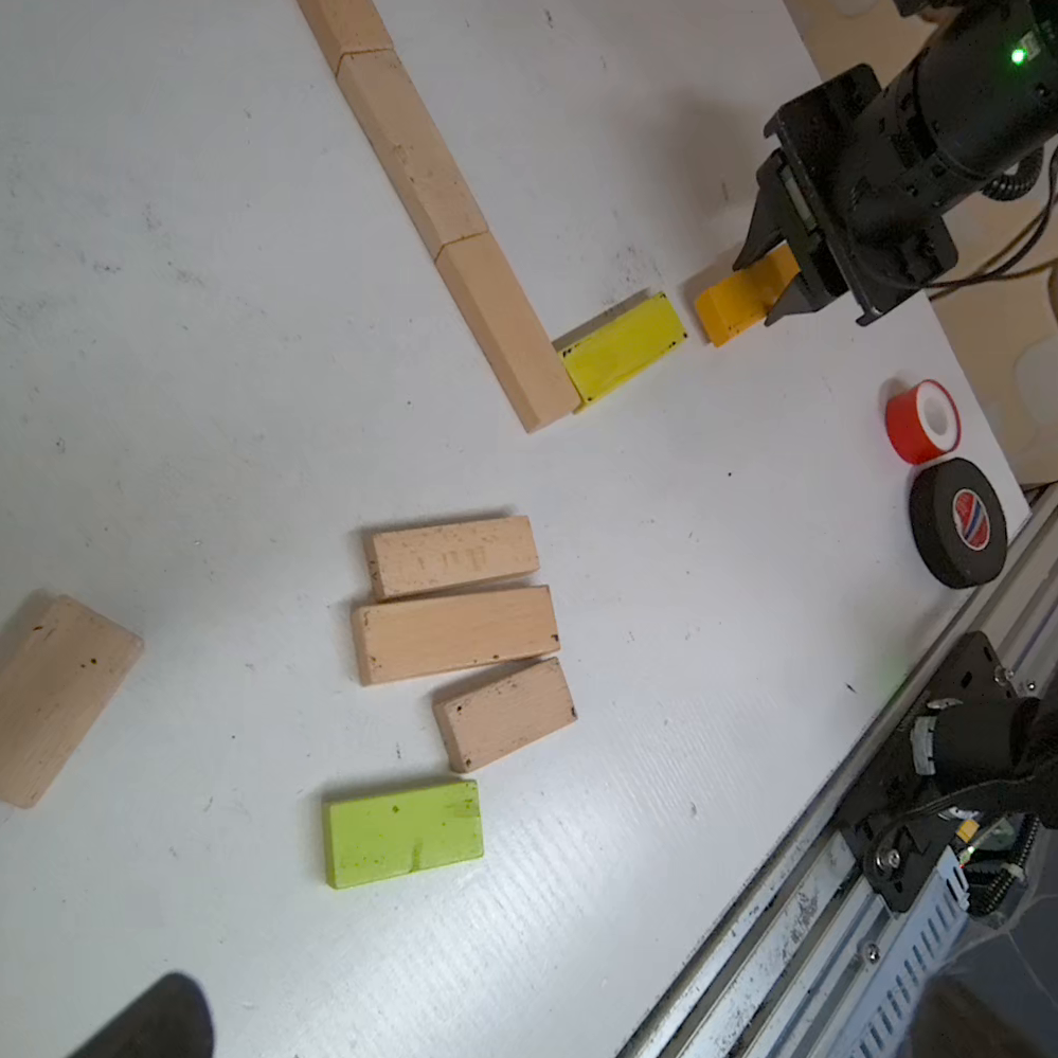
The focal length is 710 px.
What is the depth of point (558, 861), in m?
0.32
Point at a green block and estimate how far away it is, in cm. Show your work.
Location: (407, 832)
Edge pixels: (328, 847), (479, 820)
Apparent span = √((479 - 328)² + (847 - 820)²) = 153 px
True span ≈ 5.8 cm
Depth = focal length × true span / apparent span = 710 × 5.8 / 153 = 26.9 cm
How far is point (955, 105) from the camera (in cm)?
28.8
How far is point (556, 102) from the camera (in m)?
0.40
